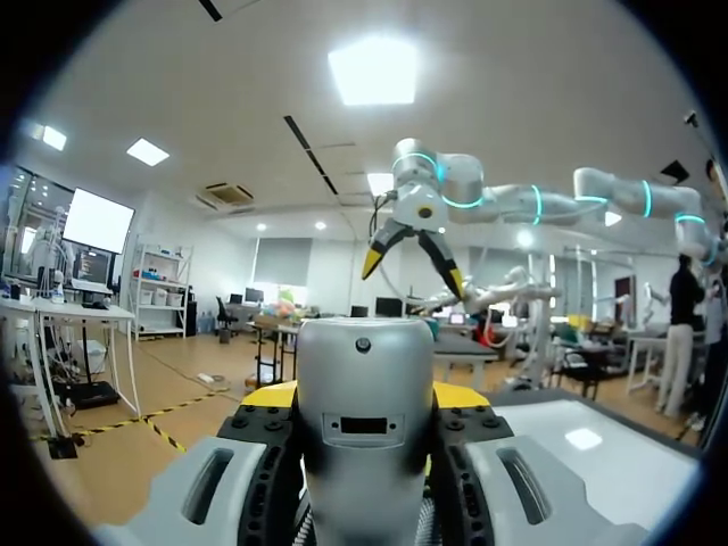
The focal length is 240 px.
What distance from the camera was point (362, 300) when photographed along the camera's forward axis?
502.2 cm

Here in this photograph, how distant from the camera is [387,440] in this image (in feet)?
0.229

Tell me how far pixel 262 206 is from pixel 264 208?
0.218 feet

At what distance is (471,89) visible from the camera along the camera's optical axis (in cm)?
131.6

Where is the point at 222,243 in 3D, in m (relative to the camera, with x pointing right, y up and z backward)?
(-3.363, 0.861, -4.729)

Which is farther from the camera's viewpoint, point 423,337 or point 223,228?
point 223,228

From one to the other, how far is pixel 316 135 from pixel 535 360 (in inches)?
119.63

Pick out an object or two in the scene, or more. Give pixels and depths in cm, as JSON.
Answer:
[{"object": "probe", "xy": [364, 422], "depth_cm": 7.1}]

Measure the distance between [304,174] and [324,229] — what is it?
1935 mm

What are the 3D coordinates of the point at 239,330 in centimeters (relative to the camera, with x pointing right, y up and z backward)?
(-297.3, -111.5, -486.2)

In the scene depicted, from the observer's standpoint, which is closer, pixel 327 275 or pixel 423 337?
pixel 423 337

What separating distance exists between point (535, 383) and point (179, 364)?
3.862 meters

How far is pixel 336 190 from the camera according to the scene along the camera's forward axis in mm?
3401

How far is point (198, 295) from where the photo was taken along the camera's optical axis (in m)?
4.150

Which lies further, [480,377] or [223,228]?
[223,228]

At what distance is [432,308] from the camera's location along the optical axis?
5.225 feet

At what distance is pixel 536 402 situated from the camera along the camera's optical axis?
420 mm

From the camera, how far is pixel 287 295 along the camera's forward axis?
86.20 inches
